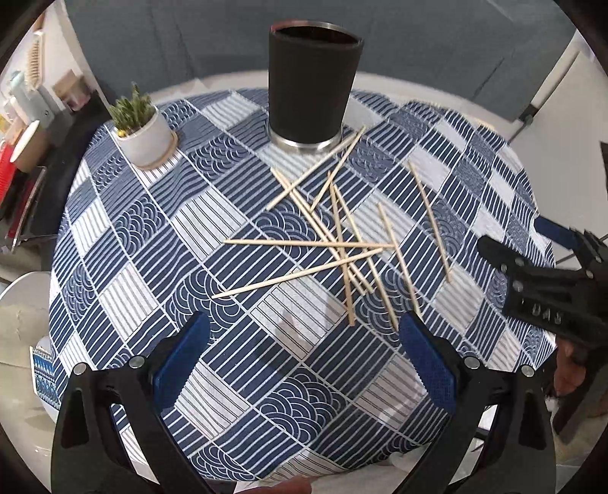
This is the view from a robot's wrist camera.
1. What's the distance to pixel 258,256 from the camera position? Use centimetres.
~25.3 centimeters
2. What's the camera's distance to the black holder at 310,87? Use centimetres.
~21.0 centimeters
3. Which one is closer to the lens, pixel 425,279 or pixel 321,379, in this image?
pixel 321,379
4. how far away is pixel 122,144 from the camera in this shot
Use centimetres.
~21.9 centimeters
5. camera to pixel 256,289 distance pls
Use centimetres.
~24.1 centimeters
